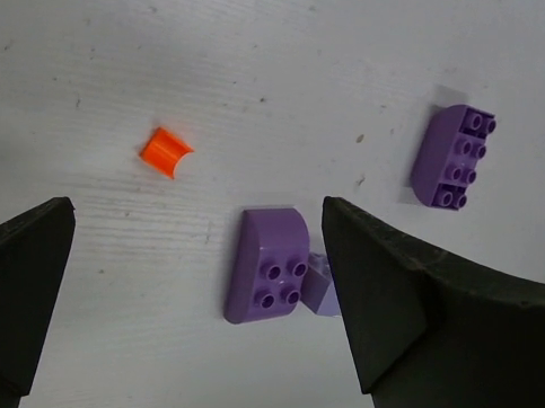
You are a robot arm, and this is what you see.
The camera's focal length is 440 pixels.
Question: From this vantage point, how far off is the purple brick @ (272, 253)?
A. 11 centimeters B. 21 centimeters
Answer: B

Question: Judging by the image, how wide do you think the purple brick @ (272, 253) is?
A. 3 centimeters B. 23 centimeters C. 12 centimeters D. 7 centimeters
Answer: A

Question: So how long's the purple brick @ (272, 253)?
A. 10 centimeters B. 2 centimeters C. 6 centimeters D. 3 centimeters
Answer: C

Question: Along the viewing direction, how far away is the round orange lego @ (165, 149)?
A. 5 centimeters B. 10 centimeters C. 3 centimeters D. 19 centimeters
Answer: D

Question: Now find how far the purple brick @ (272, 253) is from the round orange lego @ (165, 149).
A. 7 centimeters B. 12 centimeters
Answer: A

